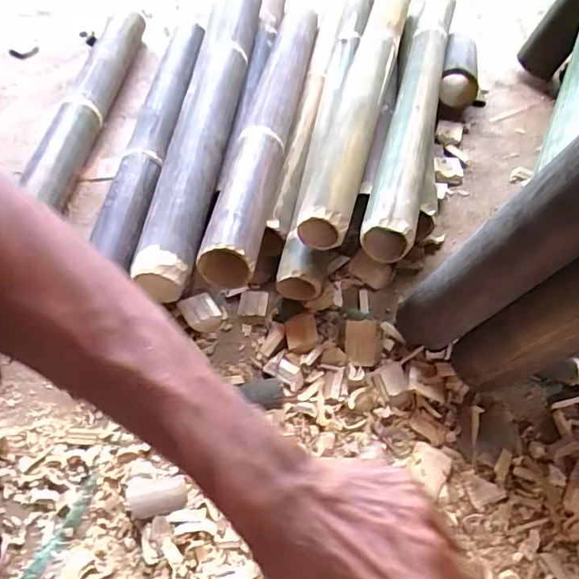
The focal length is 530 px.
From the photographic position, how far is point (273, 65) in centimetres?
79.1

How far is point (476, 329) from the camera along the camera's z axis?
1.793 ft

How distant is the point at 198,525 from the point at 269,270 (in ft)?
1.007

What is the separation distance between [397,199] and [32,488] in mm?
484

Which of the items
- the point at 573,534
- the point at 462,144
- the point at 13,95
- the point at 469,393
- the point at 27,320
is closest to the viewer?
the point at 27,320

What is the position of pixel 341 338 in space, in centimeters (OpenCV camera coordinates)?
(6.1, 5.7, 61.0)

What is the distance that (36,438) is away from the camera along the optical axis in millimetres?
563

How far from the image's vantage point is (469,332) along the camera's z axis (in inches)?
22.02

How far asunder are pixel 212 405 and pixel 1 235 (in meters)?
0.133

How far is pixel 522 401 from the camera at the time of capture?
56.0 centimetres

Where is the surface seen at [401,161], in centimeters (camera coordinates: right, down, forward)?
(13.4, -15.2, 62.6)

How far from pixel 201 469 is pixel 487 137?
0.741 m

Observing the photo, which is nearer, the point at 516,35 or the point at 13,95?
the point at 13,95

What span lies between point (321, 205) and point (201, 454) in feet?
1.144

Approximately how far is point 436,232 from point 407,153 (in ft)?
0.447

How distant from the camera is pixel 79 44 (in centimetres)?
102.0

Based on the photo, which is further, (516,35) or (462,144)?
(516,35)

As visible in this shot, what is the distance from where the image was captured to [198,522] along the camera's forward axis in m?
0.497

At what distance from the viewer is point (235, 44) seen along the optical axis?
77.8cm

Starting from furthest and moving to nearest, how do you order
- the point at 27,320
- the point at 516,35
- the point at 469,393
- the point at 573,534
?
the point at 516,35, the point at 469,393, the point at 573,534, the point at 27,320

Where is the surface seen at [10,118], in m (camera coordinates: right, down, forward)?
(-0.483, -0.296, 0.923)

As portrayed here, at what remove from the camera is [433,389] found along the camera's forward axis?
1.845 ft
